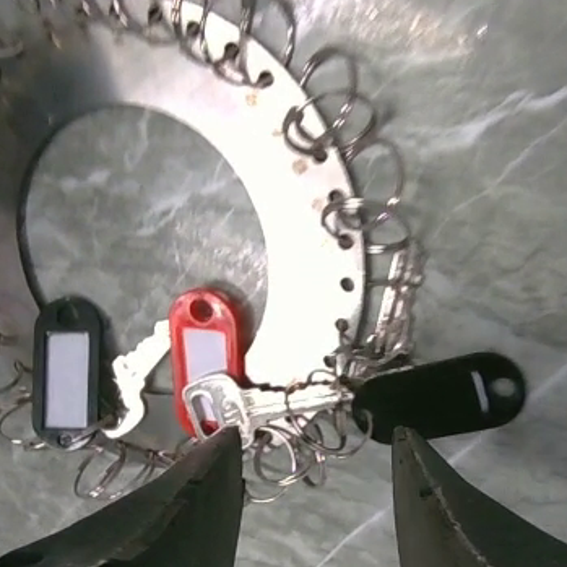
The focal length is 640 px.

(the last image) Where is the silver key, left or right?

Left.

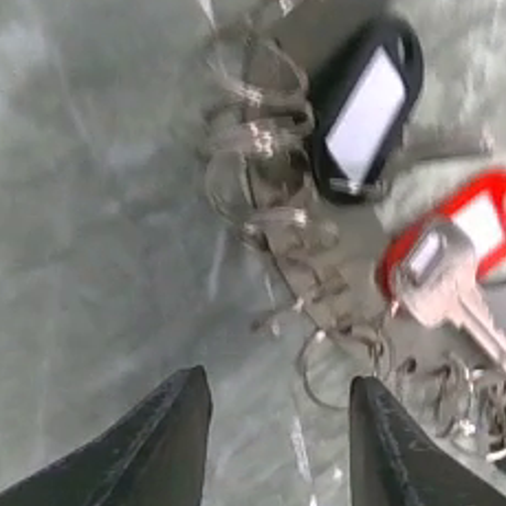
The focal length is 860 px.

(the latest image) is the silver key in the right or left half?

Right.

